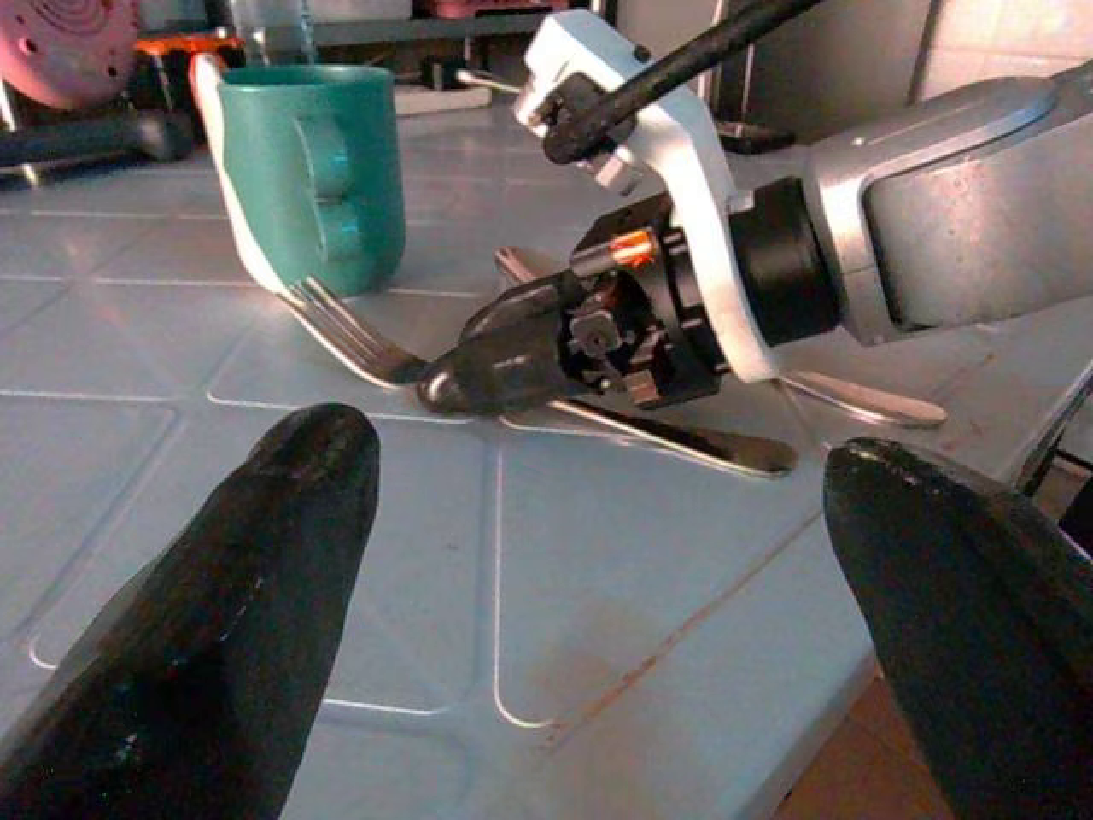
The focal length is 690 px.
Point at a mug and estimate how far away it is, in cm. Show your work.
Location: (301, 135)
Endpoints: (221, 179), (398, 163)
Apparent size = √((398 − 221)² + (179 − 163)²) = 178 px
Physical size ≈ 7.1 cm
Depth = focal length × physical size / apparent size = 690 × 7.1 / 178 = 27.5 cm
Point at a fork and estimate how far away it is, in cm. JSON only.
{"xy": [354, 342], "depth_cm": 27.4}
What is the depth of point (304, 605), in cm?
7.4
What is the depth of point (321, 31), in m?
0.713
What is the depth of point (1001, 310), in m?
0.155
